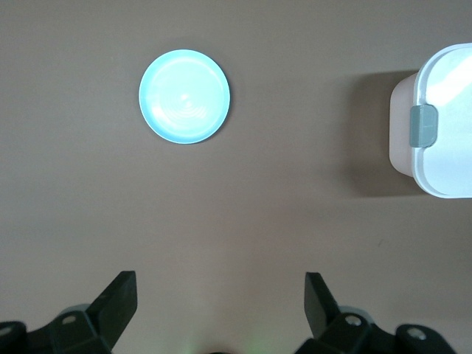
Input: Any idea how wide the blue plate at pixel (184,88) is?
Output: Close to 18 cm.
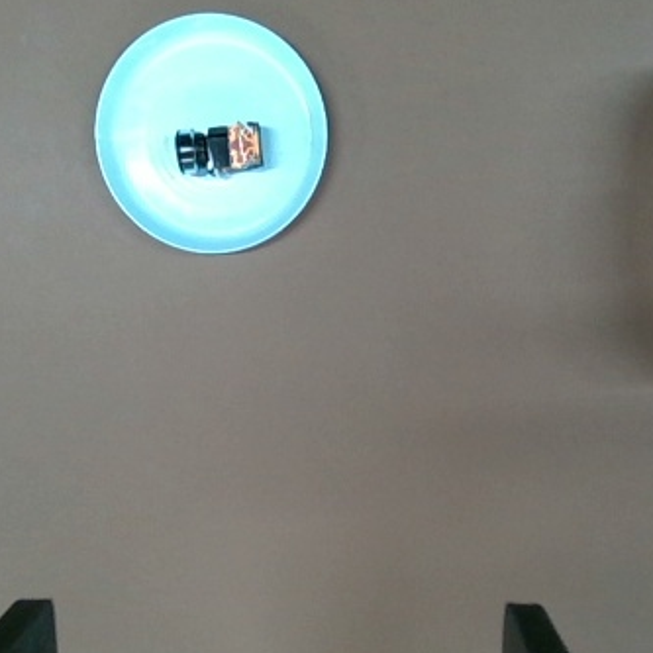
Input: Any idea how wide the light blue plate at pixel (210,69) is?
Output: Close to 18 cm.
